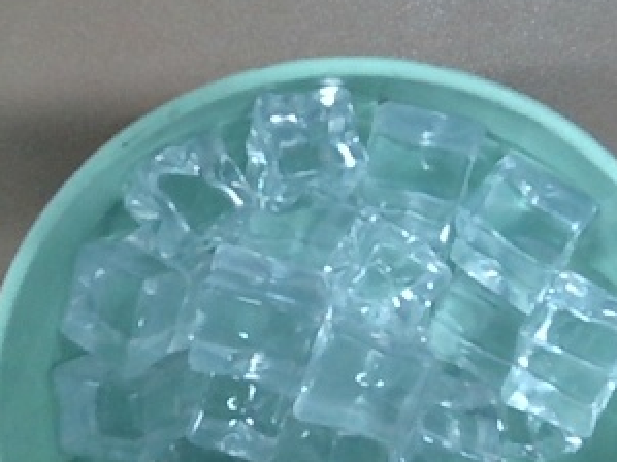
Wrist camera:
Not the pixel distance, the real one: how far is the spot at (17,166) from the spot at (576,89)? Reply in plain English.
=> Around 0.133 metres.
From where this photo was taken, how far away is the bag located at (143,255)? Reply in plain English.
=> No bag in view, so I can't say.
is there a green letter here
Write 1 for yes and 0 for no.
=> 0
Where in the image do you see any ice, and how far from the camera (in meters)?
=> (351,324), 0.165 metres
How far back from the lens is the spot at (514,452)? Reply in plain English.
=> I'd say 0.167 metres.
